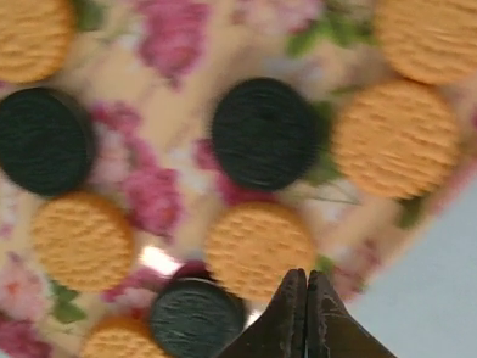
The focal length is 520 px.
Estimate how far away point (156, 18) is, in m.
0.207
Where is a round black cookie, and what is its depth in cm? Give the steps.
Pixel: (39, 128)
Edge pixels: (25, 90), (60, 194)
Apparent size = √((60 − 25)² + (194 − 90)²) = 110 px
Actual size ≈ 4.4 cm
Distance = focal length × actual size ÷ apparent size = 520 × 4.4 ÷ 110 = 20.8 cm
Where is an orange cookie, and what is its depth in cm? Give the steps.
Pixel: (83, 238)
Edge pixels: (62, 198), (106, 287)
Apparent size = √((106 − 62)² + (287 − 198)²) = 99 px
Actual size ≈ 4.5 cm
Distance = focal length × actual size ÷ apparent size = 520 × 4.5 ÷ 99 = 23.6 cm
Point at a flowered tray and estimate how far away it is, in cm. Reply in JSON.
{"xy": [214, 6], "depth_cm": 20.3}
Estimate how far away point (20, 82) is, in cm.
21.3
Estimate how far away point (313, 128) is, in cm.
20.5
